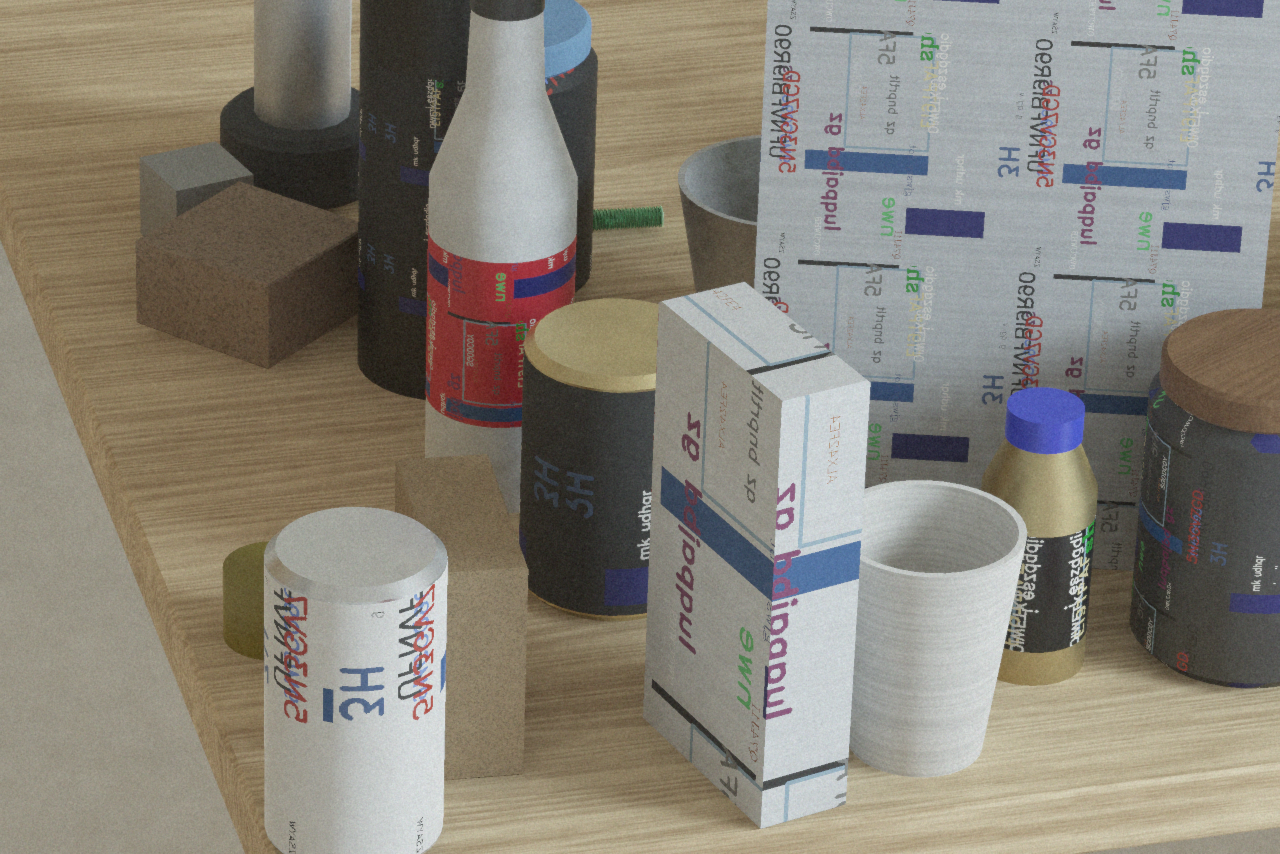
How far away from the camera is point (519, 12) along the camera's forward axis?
2144mm

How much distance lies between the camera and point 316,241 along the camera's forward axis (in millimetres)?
2355

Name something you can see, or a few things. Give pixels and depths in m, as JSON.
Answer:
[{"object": "cup", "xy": [930, 623], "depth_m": 2.024}, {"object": "can", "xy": [354, 684], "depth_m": 1.951}]

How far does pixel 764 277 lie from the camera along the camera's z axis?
2.15 meters

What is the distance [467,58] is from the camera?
224.2 cm

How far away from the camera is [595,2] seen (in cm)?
268.6

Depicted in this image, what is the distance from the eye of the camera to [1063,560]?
210.3cm

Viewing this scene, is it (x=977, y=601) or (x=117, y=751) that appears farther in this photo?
(x=117, y=751)

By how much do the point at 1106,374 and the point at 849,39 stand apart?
6.97 inches

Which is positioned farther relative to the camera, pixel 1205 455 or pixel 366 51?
pixel 366 51

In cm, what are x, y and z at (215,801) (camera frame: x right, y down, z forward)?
(-25.2, 22.2, 323.4)

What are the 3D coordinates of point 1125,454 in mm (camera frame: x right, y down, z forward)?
(194, 11, 2183)

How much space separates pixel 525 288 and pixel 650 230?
0.29m

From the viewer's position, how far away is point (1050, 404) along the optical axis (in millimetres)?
2095

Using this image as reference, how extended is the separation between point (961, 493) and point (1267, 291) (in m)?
0.40

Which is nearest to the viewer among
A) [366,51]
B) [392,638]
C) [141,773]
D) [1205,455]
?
[392,638]

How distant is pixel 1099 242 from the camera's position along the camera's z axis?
2.14 m

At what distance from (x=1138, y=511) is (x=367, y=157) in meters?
0.36
